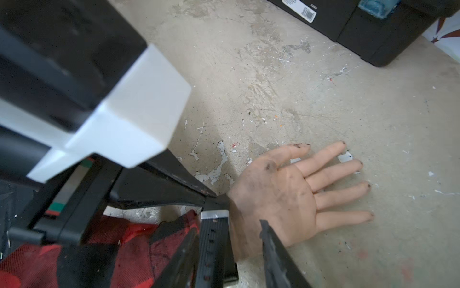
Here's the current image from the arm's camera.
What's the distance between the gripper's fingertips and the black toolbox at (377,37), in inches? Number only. 14.7
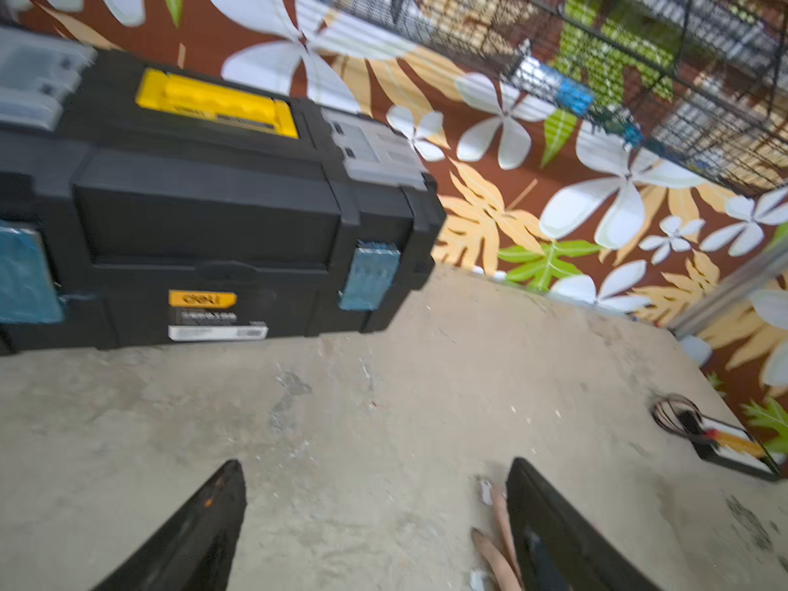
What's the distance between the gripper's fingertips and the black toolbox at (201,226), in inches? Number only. 8.3
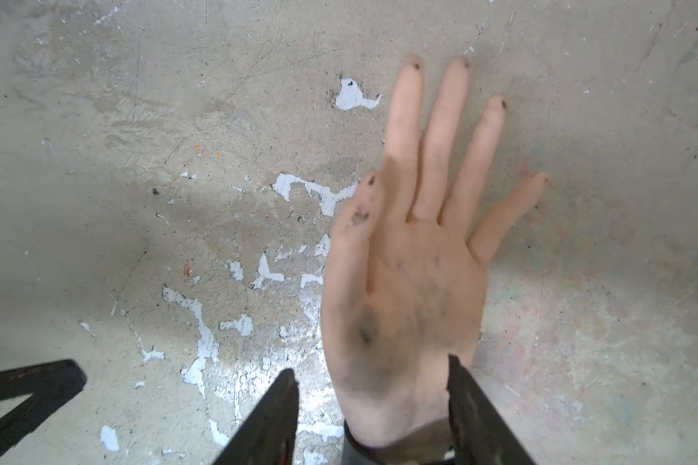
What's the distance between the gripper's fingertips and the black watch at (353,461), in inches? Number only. 2.6
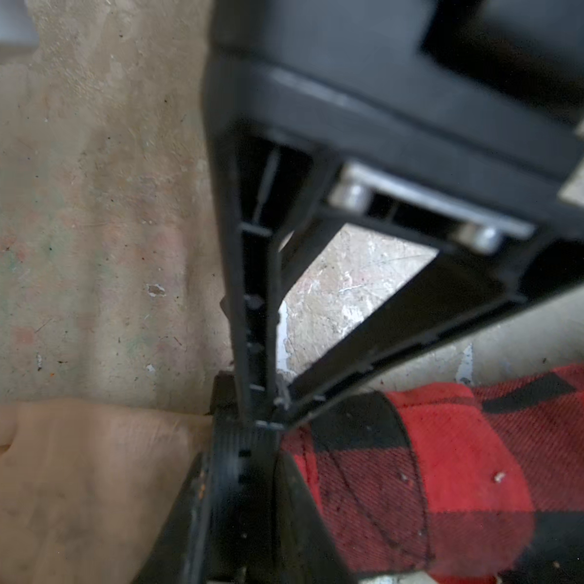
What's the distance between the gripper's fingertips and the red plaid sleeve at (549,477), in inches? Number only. 3.8
